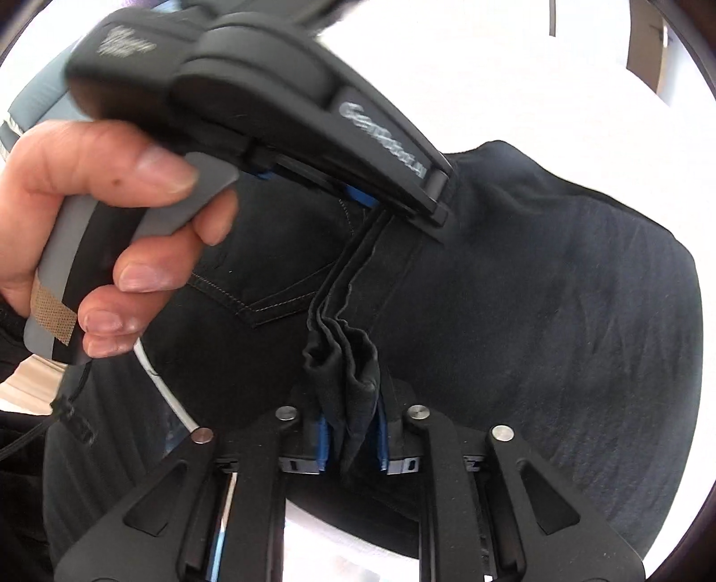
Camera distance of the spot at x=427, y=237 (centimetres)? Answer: roughly 13.2 cm
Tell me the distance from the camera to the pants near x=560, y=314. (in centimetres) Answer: roughly 11.0 cm
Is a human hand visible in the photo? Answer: Yes, on the left.
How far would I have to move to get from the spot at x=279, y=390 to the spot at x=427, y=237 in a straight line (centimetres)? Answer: roughly 10.8 cm
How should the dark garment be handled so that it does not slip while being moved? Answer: Grip its gathered fabric firmly and lift slowly.
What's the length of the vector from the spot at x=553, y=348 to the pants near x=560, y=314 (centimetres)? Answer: roughly 1.8 cm
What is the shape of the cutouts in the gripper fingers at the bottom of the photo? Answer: The cutouts are roughly triangular.
